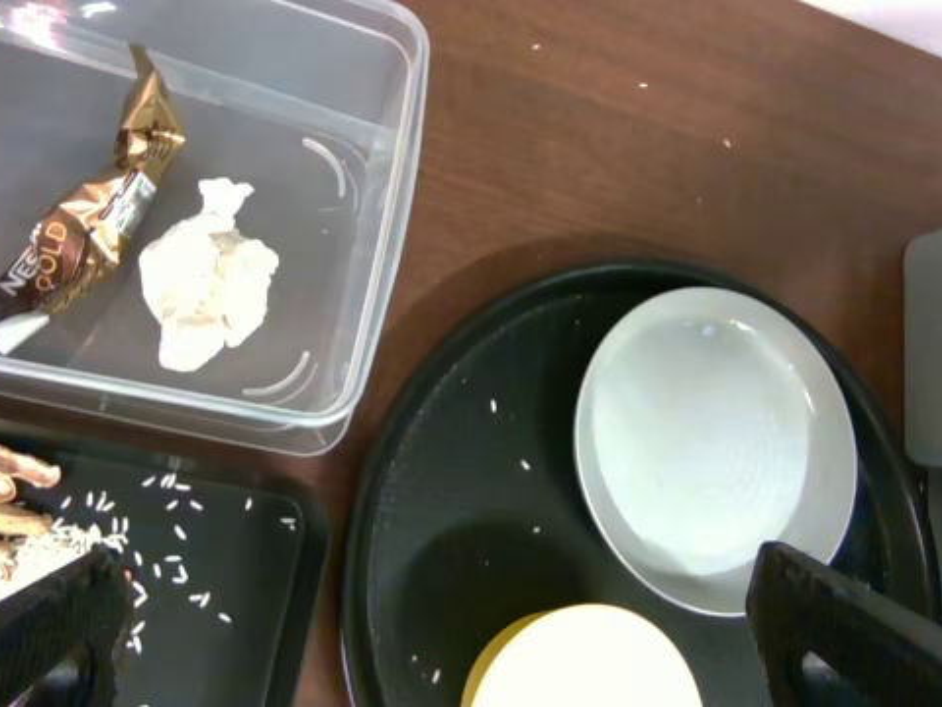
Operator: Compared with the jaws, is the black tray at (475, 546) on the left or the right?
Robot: right
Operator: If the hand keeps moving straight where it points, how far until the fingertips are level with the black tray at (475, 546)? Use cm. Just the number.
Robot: 18.9
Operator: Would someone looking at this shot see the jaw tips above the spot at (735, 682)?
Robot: yes
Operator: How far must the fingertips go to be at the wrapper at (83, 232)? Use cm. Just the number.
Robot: 27.5
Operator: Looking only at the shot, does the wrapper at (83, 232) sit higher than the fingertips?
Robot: yes
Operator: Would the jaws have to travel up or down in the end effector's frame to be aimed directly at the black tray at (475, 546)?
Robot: down
